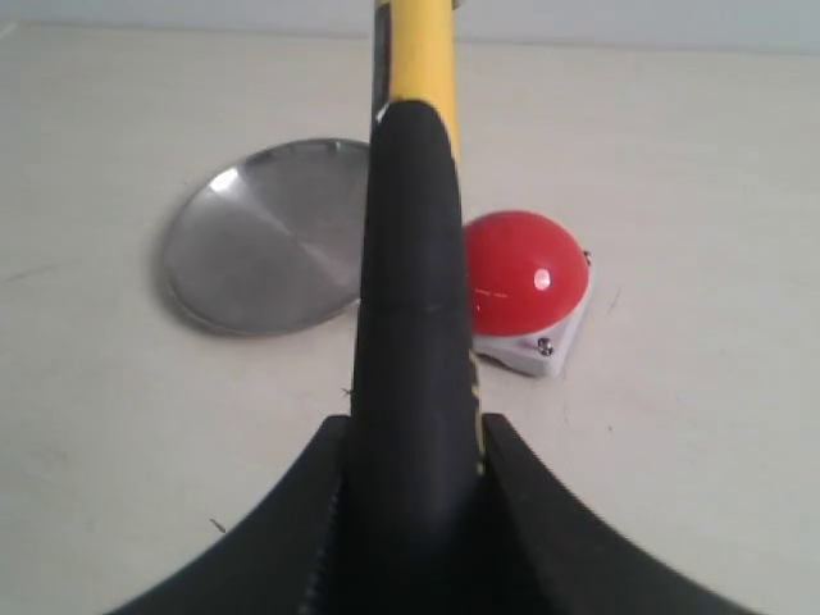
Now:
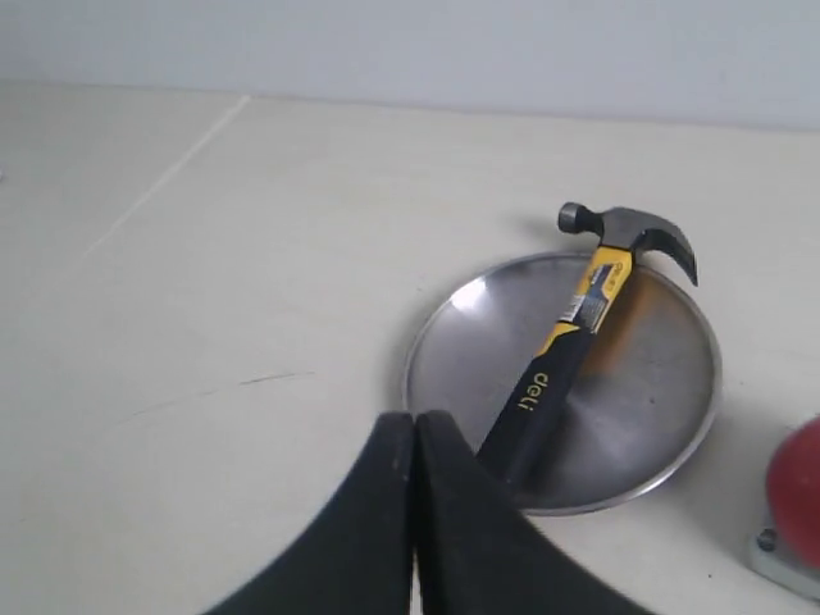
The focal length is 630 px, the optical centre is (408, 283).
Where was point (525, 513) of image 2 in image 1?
[265, 335]
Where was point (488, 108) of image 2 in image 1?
[248, 23]
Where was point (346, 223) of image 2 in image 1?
[111, 132]
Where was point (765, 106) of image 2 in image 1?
[467, 14]
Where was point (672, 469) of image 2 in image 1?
hidden
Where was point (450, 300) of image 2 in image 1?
[209, 186]
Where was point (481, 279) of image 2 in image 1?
[235, 167]
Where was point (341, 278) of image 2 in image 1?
[107, 181]
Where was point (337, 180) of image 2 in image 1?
[102, 94]
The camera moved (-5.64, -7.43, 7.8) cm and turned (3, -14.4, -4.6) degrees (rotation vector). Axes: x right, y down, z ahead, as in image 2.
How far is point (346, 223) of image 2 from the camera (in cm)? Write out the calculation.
Match in image 1: (111, 132)
Lens distortion: small
With the camera's turn undone = (111, 132) rotated by (-3, 14.4, 4.6) degrees = (300, 162)
Shift in y = 162 − 223 = -61 px
Pixels from centre = 162 − 283 = -121 px
Depth = (focal length × move down − pixels from centre × move ahead) ÷ shift = (630 × (-7.43) − (-121) × 7.8) ÷ (-61) = (-4680.9 − (-943.8)) ÷ (-61) = -3737.1 ÷ (-61) = 61.3 cm
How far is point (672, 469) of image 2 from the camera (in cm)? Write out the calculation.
Match in image 1: hidden, so can't triangulate
Estimated depth ≈ 33.5 cm
